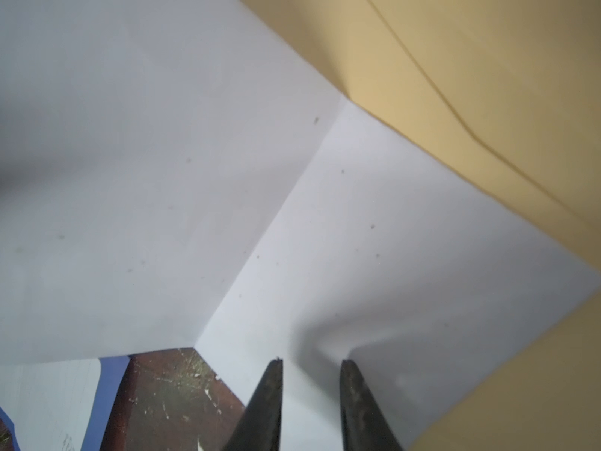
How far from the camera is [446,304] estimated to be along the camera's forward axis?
8.0cm

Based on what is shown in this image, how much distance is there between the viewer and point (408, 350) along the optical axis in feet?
0.281

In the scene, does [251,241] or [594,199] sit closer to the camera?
[594,199]

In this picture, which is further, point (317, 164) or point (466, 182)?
point (317, 164)

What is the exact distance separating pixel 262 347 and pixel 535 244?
4.11 inches

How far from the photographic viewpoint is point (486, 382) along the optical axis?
7.6 centimetres

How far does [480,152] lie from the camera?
0.244ft

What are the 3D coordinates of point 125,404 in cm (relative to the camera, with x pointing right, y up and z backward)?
(-10.7, -10.3, -15.9)

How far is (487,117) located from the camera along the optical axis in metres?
0.073

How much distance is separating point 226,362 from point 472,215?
0.119 m

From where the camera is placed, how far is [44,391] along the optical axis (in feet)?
0.640

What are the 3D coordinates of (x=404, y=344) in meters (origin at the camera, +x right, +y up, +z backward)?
(0.036, -0.038, -0.086)

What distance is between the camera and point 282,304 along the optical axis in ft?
0.351

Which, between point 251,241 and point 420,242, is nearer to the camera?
point 420,242

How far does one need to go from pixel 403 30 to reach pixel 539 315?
0.091 meters

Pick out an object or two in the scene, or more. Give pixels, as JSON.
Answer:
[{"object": "white paper", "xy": [190, 195]}]

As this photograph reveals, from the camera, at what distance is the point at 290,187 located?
0.332ft

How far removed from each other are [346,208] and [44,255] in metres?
0.090
